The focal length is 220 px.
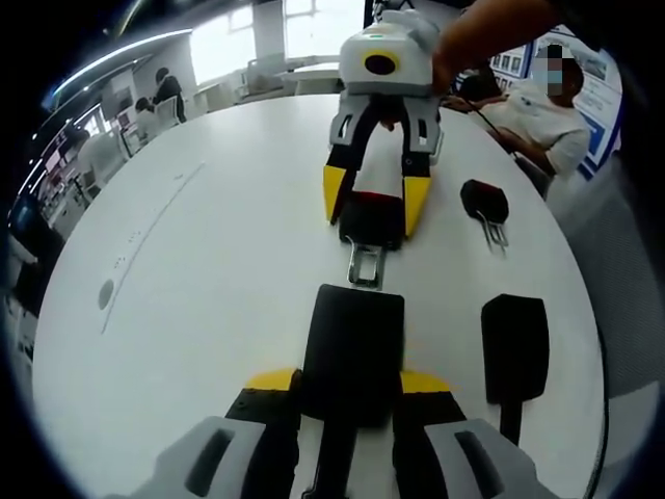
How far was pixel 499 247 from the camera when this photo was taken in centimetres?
18.5

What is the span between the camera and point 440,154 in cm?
29.2

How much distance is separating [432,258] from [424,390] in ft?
0.401

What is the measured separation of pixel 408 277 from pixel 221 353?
152 mm

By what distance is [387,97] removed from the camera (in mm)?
158

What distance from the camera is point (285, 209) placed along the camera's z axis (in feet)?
0.699

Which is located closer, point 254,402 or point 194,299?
point 254,402

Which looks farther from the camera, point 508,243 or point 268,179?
point 268,179

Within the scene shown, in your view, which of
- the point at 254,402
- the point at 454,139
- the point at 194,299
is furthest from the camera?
the point at 454,139

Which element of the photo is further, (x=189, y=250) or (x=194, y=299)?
(x=189, y=250)

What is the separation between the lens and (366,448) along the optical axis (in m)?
0.100

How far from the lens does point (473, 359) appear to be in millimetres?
129

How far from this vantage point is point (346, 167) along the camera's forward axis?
0.181 meters

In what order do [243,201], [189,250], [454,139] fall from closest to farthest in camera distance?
[189,250] < [243,201] < [454,139]

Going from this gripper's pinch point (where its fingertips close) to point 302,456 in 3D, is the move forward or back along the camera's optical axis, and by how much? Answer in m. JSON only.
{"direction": "back", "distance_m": 0.020}

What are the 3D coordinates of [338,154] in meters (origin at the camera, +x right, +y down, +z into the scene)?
(-0.003, -0.104, 0.181)

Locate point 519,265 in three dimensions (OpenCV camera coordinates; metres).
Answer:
(0.182, -0.004, 0.173)

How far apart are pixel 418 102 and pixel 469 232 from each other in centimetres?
13.7

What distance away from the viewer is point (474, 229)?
0.199m

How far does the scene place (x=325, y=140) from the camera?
30.9 cm

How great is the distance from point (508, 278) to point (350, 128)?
0.667ft

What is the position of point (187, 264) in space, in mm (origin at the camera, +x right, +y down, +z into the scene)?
(-148, -5, 176)

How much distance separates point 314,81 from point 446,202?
7.267 feet

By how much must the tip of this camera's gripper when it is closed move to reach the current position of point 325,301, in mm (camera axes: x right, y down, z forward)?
(-12, -41, 4)

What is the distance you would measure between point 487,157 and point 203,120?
2.755 feet

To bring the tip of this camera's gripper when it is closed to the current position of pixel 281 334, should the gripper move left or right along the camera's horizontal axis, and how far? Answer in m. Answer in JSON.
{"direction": "left", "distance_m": 0.044}

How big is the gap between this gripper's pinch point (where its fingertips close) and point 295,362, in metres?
0.037
